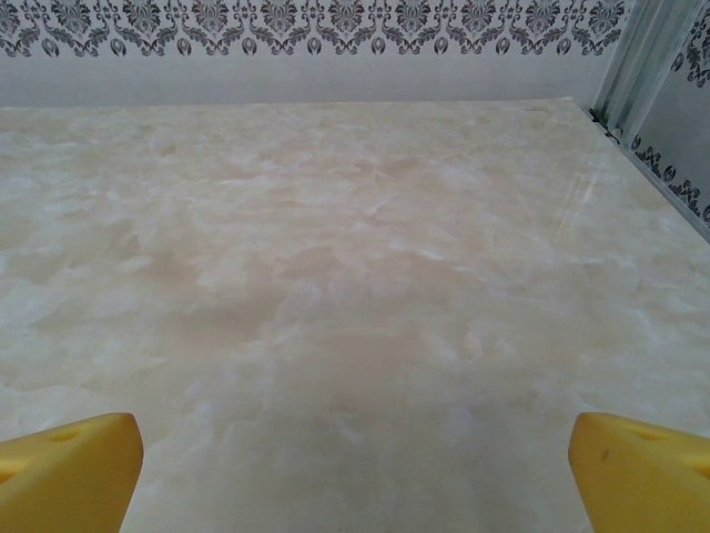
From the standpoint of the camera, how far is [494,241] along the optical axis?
278mm

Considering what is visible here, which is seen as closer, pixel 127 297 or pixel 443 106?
pixel 127 297

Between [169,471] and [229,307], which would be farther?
[229,307]

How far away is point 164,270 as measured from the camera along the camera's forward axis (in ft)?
0.831

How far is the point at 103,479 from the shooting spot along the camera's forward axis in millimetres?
81

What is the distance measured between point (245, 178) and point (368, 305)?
0.495ft

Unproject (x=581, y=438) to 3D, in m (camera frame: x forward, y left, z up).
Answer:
(0.091, -0.048, -0.035)

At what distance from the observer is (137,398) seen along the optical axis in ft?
0.643

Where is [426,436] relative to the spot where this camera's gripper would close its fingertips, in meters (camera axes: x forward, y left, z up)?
(0.093, -0.030, -0.035)

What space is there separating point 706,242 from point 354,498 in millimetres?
277

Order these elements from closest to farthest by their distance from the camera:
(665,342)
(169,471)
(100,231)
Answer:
(169,471) < (665,342) < (100,231)

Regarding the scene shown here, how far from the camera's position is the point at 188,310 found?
23.3cm

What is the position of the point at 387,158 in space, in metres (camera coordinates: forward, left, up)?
(0.348, -0.026, 0.090)

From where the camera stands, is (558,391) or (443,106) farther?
(443,106)

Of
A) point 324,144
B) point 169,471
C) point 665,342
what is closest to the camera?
point 169,471

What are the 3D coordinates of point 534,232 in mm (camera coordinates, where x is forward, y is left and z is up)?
(285, -117, 25)

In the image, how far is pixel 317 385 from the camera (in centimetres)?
20.2

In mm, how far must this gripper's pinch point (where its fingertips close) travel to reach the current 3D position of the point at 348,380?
113

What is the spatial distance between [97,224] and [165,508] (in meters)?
0.194

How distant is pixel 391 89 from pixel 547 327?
0.301 metres

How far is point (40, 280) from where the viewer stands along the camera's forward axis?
24.6 cm

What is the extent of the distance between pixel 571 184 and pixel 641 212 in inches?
1.98

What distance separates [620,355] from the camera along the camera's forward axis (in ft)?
0.713

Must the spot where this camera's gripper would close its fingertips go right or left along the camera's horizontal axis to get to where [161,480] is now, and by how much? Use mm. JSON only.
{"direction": "left", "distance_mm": 77}

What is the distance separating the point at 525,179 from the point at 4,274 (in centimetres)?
34.8

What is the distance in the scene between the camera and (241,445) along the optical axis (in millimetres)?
182

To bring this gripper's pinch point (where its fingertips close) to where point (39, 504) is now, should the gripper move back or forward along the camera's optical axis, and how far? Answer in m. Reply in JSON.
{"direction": "back", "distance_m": 0.028}
